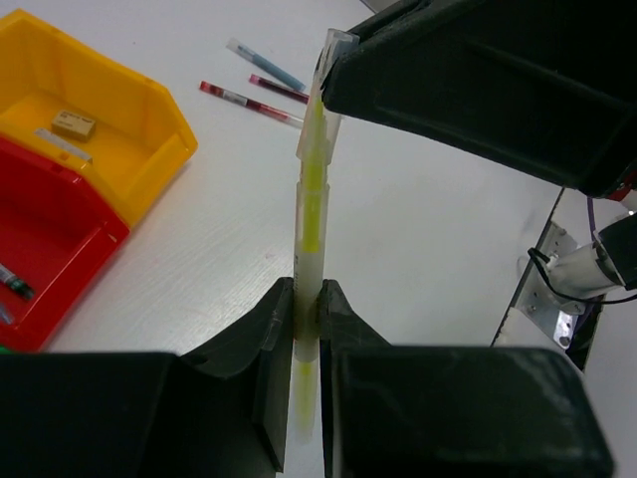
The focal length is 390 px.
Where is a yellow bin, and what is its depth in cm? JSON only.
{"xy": [142, 139], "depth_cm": 39.4}
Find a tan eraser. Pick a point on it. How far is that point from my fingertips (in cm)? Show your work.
Where the fingertips would meet: pixel (305, 286), depth ≈ 14.9 cm
Tan eraser: pixel (70, 124), depth ≈ 36.2 cm
Forward = object depth - fingertip depth = 36.2 - 14.9 = 21.3 cm
Right of the fingertips ≈ -23.0 cm
Down from the fingertips ≈ -12.8 cm
Total distance = √(forward² + right² + down²) = √(21.3² + (-23.0)² + (-12.8)²) = 33.9 cm
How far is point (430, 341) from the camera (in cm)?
43.4
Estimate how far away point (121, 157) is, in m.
0.39
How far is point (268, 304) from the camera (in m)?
0.11
